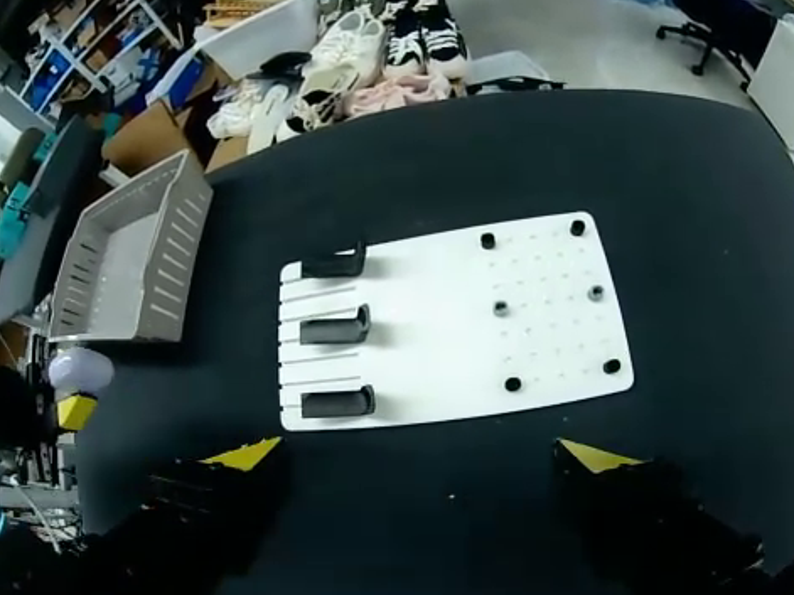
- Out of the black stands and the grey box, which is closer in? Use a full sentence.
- Between the black stands and the grey box, the one that comes first in depth is the black stands.
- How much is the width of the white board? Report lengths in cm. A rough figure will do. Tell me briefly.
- The estimated width of the white board is 16cm.
